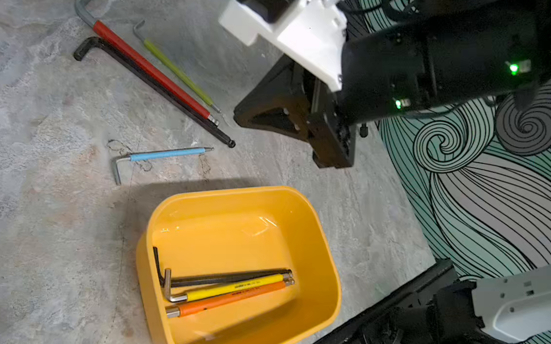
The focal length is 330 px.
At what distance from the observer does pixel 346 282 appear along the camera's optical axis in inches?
21.06

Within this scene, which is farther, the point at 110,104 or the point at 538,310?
the point at 538,310

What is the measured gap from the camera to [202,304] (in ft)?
1.121

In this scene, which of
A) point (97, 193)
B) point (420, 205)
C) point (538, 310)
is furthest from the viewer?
point (420, 205)

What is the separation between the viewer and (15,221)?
0.260 meters

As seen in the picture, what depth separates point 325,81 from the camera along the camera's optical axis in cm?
24.8

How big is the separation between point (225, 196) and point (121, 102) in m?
0.172

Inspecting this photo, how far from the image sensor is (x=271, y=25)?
210 mm

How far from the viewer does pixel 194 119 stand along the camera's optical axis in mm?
455

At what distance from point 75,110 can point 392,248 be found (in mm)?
588

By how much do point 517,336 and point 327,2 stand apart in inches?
16.94

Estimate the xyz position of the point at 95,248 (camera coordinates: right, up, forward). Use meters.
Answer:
(-0.180, -0.072, 0.297)

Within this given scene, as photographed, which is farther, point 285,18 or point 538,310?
point 538,310

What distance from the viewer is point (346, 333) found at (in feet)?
1.615

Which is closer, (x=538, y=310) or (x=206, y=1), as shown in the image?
(x=538, y=310)

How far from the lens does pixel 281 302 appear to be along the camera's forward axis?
42.2 centimetres

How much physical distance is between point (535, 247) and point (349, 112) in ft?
2.190

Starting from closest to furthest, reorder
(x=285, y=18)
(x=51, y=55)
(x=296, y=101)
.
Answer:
(x=285, y=18), (x=296, y=101), (x=51, y=55)

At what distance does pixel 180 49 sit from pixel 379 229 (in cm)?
47.2

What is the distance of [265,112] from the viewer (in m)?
0.300

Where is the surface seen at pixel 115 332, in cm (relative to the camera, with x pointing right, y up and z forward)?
(-15.2, -14.3, 28.1)

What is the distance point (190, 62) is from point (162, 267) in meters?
0.299

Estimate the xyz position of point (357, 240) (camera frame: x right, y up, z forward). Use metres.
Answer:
(0.137, -0.115, 0.602)
